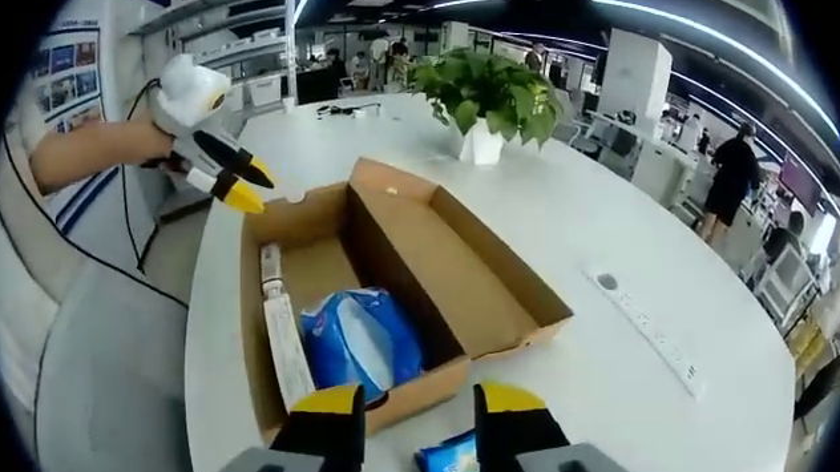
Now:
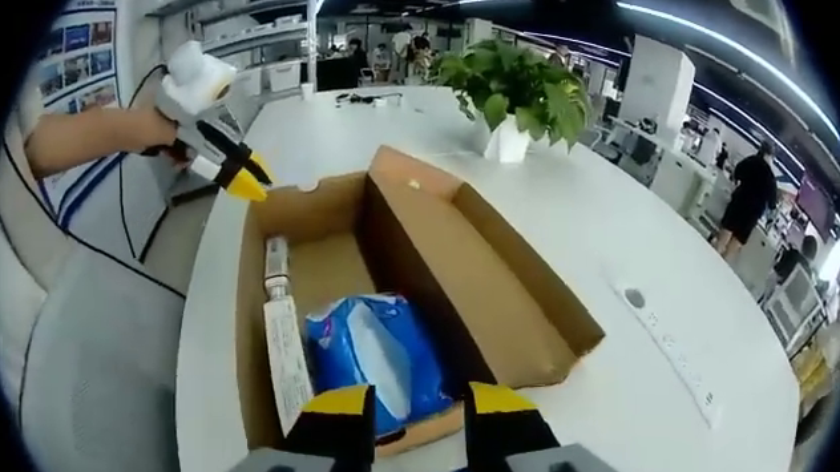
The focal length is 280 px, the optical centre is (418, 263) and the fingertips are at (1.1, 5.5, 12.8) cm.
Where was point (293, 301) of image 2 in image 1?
[288, 298]
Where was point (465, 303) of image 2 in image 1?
[440, 292]
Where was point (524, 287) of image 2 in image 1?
[495, 276]
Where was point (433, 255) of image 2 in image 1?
[410, 253]
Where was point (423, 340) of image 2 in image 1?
[403, 325]
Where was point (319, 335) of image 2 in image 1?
[313, 326]
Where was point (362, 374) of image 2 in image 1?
[351, 355]
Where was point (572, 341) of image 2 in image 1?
[541, 320]
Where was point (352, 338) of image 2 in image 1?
[342, 325]
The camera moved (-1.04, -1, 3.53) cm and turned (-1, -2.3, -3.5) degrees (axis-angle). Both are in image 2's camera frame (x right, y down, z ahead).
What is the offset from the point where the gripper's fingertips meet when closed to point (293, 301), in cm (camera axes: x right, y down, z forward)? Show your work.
Match in image 1: (288, 298)
Lens distortion: small
Corrected for the turn = (288, 298) rotated by (1, 2.3, 3.5) degrees = (300, 285)
Shift in y = 285 − 301 = -16 px
Pixels from centre = 285 − 263 = 22 px
Depth = (focal length × move down − pixels from centre × move ahead) / shift = (280 × (-1) − 22 × 3.53) / (-16) = (-280 − 77.66) / (-16) = -357.66 / (-16) = 22.4 cm
Right of the camera ≈ -10.9 cm
Down from the camera ≈ 3.3 cm
From the fingertips = (right, down, depth) − fingertips = (-10.9, 3.3, 22.4) − (1.1, 5.5, 12.8) = (-12.0, -2.2, 9.6) cm
Between the fingers? no
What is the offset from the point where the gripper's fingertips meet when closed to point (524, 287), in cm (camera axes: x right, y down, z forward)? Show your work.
Match in image 1: (495, 276)
Lens distortion: too large to triangulate
Depth ≈ 30.8 cm
Right of the camera ≈ 12.2 cm
Down from the camera ≈ 2.8 cm
From the fingertips = (right, down, depth) − fingertips = (12.2, 2.8, 30.8) − (1.1, 5.5, 12.8) = (11.1, -2.7, 18.0) cm
Between the fingers? no
